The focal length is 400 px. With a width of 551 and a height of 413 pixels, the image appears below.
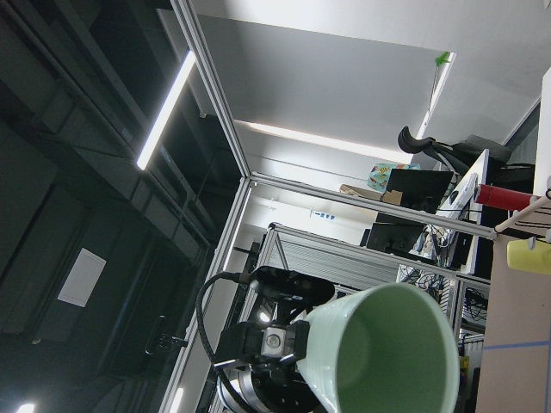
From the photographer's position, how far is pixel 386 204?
1447 mm

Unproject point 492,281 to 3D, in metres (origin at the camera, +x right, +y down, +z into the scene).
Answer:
(0.713, 0.253, 1.307)

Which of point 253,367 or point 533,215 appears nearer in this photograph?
point 253,367

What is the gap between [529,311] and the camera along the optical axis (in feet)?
3.322

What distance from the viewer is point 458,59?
3126mm

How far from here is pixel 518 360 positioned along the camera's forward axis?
1.003 metres

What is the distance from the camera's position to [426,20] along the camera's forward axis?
9.482 ft

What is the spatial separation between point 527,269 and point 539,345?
0.265 m

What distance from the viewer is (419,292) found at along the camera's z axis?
28.8cm

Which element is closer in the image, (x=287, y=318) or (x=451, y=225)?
(x=287, y=318)

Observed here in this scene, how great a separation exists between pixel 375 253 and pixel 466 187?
74.4 centimetres

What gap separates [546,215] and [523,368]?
1.398 feet

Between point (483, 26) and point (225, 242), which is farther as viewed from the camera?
point (483, 26)

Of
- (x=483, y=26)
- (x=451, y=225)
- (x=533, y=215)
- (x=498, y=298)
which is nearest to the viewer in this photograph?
(x=533, y=215)

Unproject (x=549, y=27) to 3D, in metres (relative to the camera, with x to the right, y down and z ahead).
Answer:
(1.855, -1.200, 2.668)

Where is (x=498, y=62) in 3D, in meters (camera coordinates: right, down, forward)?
(1.712, -1.096, 3.037)

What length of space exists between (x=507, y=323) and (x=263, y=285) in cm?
96.9

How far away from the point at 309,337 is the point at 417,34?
3.234 m

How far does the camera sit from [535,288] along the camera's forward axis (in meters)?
1.005

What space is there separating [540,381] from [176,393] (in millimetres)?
1070

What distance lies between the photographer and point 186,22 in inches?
33.36

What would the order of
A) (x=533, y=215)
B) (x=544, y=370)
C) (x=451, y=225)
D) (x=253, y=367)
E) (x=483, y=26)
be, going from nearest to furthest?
1. (x=253, y=367)
2. (x=533, y=215)
3. (x=544, y=370)
4. (x=451, y=225)
5. (x=483, y=26)

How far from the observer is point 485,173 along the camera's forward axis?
7.072 ft
